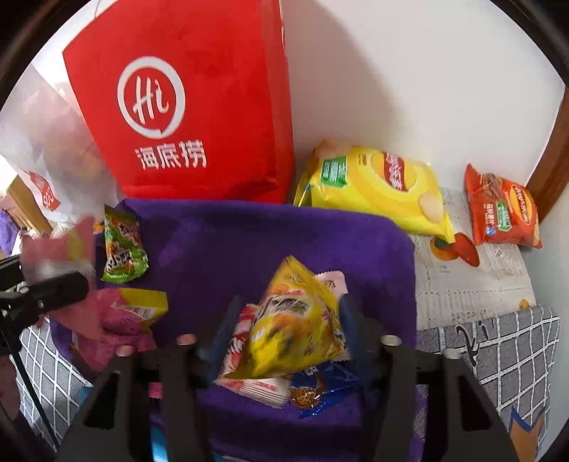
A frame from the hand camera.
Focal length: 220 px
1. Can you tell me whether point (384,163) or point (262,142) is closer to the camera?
point (262,142)
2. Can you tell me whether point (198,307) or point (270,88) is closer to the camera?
point (270,88)
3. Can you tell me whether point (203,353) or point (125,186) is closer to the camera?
point (203,353)
